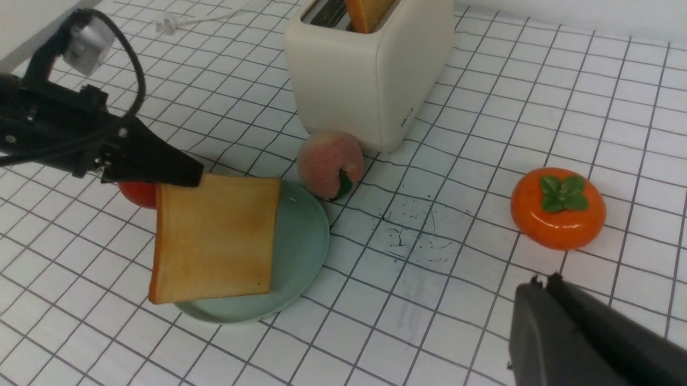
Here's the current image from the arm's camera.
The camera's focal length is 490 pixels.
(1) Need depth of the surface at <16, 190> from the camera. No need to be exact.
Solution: That's 26in.
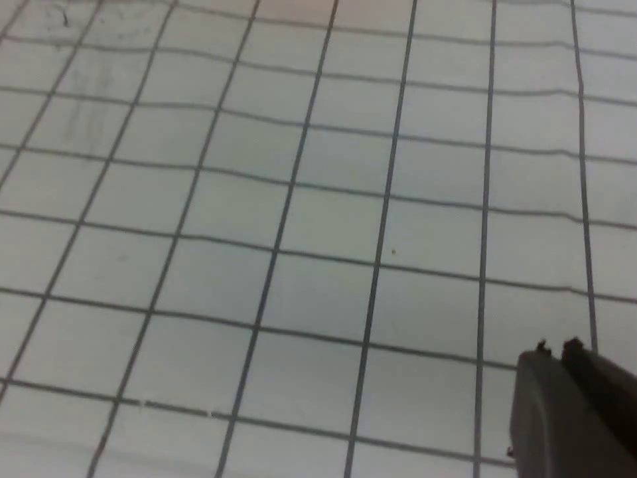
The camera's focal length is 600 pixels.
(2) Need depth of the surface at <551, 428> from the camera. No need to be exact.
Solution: That's 3in.
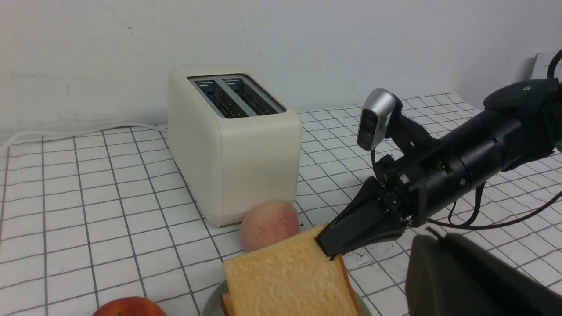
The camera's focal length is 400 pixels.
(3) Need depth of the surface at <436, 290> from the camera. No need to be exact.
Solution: That's 3in.
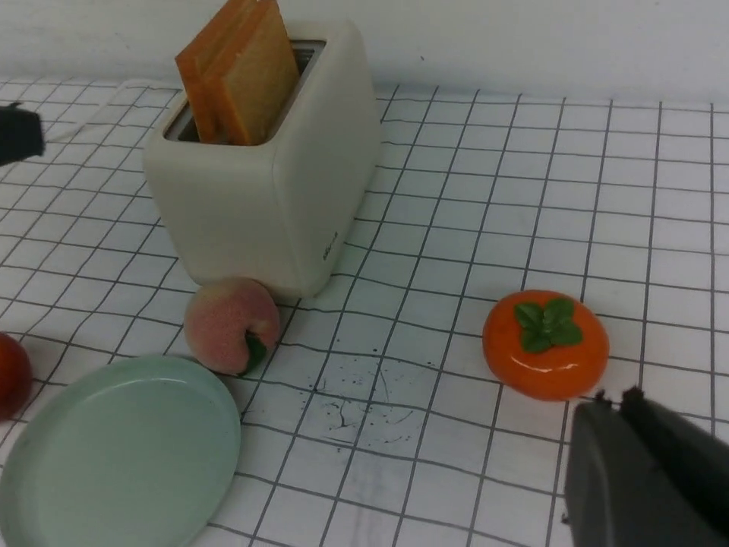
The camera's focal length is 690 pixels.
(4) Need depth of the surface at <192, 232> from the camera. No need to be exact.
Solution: That's 22in.
